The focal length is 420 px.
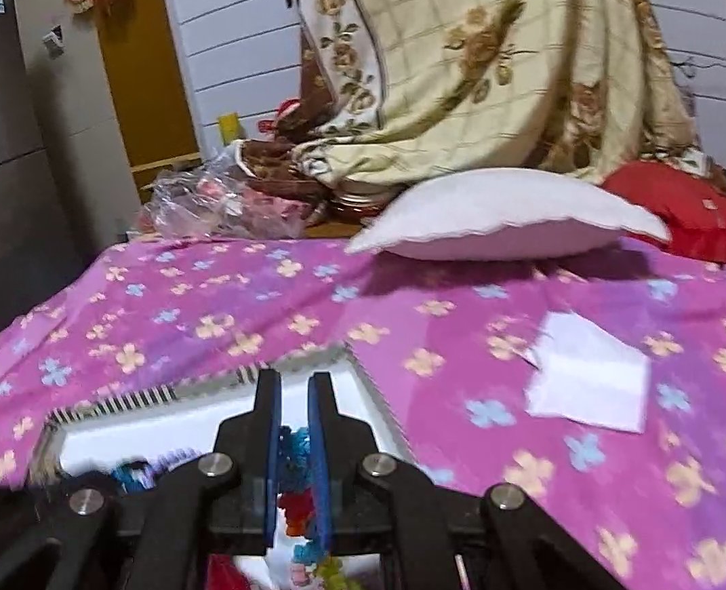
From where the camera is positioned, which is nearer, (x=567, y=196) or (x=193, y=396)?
(x=193, y=396)

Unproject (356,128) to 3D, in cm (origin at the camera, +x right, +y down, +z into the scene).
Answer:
(-0.5, -40.5, 96.0)

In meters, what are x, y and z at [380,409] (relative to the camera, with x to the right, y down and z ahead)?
(0.017, 0.096, 0.342)

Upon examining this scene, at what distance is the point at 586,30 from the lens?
68.8cm

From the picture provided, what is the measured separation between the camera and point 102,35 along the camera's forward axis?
104.1 cm

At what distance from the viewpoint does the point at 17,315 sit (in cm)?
104.2

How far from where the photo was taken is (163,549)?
0.05 m

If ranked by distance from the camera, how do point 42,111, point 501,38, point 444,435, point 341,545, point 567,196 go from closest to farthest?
point 341,545 < point 444,435 < point 567,196 < point 501,38 < point 42,111

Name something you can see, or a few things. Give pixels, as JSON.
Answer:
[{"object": "multicoloured bead string", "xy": [299, 473]}]

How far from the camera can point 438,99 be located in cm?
86.1

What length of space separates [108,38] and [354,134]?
99.2cm

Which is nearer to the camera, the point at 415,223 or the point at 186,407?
the point at 186,407

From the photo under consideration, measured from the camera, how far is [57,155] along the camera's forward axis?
1369 mm

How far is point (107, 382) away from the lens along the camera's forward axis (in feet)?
1.43

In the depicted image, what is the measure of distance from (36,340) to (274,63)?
3.197ft

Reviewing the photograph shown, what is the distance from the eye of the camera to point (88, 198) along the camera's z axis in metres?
1.44

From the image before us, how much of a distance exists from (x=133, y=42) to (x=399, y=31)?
0.91m

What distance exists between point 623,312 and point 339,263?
1.414ft
